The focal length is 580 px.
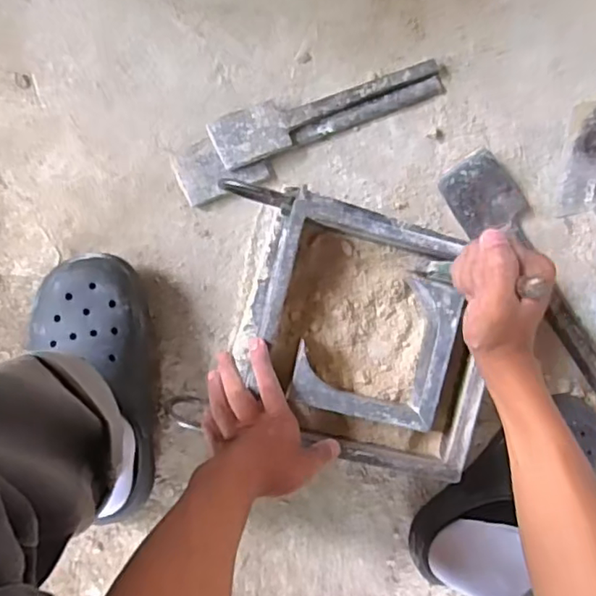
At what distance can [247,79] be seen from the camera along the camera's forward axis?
683 millimetres

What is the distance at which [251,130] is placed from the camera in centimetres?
65.9

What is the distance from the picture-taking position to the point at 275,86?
0.689m

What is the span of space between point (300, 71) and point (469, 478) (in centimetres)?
51.2

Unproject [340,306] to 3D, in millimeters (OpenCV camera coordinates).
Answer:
(44, 9, 595)

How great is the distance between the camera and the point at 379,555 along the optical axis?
26.66 inches

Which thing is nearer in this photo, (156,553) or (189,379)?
(156,553)

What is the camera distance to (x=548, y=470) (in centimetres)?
39.0

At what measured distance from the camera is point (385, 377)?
1.960 ft

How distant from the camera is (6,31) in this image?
66.3 centimetres

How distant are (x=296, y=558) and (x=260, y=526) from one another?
0.056m

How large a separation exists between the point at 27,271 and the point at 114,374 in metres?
0.168

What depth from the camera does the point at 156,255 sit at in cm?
66.6

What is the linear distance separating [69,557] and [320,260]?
1.347ft

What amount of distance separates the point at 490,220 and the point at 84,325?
463mm

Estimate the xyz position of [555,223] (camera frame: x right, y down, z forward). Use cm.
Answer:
(31.8, -9.2, 70.1)

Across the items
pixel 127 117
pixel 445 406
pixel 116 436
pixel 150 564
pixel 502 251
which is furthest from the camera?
pixel 127 117

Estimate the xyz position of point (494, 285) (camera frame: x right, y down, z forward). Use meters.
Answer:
(0.133, -0.008, 0.385)

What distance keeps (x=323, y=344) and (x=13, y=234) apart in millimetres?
351

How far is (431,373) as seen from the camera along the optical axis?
22.11 inches

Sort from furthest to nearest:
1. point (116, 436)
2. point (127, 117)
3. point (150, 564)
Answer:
point (127, 117)
point (116, 436)
point (150, 564)

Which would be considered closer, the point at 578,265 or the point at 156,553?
the point at 156,553

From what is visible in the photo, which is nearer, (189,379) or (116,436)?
(116,436)
